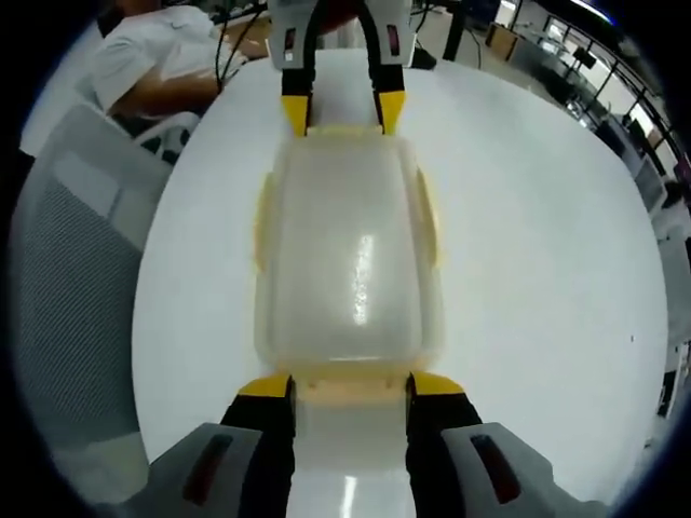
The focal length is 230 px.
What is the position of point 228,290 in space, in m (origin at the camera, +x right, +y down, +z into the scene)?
(-0.082, 0.018, 0.137)

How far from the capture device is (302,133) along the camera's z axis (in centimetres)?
16.5

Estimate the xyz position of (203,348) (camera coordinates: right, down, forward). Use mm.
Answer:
(-100, 57, 125)

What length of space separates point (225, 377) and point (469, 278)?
17.6 centimetres

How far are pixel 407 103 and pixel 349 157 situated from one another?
117 millimetres

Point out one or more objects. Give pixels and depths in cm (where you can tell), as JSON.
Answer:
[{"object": "counter", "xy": [540, 270], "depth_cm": 14.1}, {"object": "container", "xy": [351, 259], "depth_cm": 13.9}, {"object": "white shirt", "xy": [151, 65]}]

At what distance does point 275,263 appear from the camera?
140mm

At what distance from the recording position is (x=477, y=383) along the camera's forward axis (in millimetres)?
117

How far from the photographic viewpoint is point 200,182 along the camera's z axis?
16.6cm

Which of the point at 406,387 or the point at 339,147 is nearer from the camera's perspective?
the point at 406,387

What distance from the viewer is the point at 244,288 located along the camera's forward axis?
137 millimetres

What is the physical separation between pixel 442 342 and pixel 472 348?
2.3 cm

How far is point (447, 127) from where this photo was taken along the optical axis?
187mm

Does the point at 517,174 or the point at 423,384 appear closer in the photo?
the point at 423,384

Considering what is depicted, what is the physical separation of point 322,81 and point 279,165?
0.519ft

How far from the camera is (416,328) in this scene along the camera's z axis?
5.07 inches

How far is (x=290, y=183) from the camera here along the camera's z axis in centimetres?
15.9

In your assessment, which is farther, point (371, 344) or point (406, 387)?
point (371, 344)
